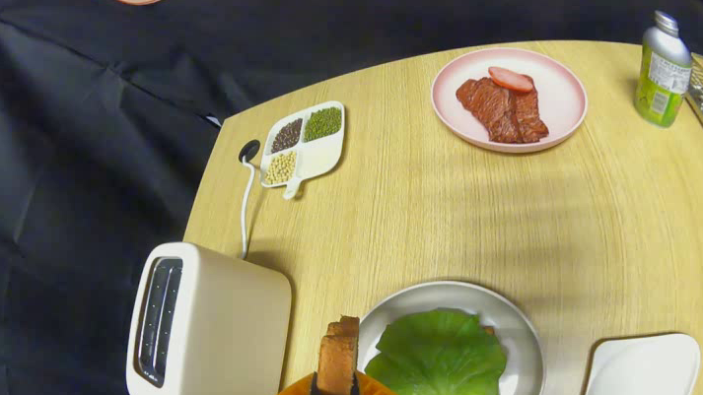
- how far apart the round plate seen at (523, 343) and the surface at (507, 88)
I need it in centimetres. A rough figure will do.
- Approximately 33 cm.
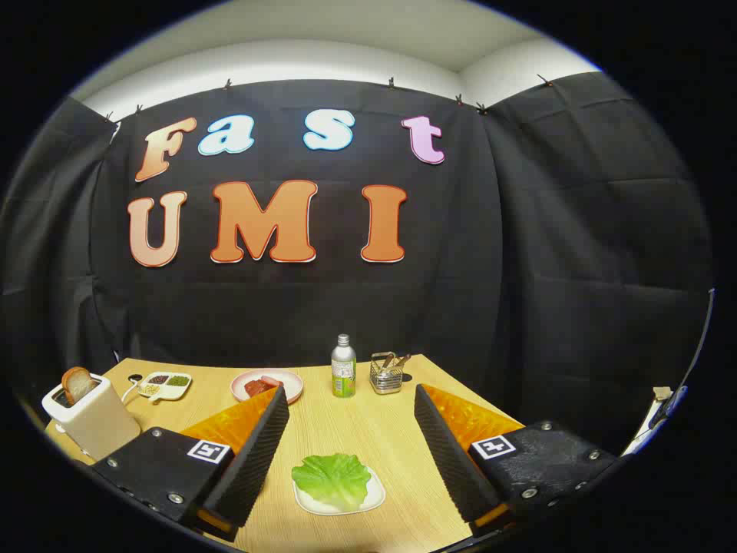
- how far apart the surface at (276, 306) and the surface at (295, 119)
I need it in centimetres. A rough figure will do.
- Approximately 82 cm.
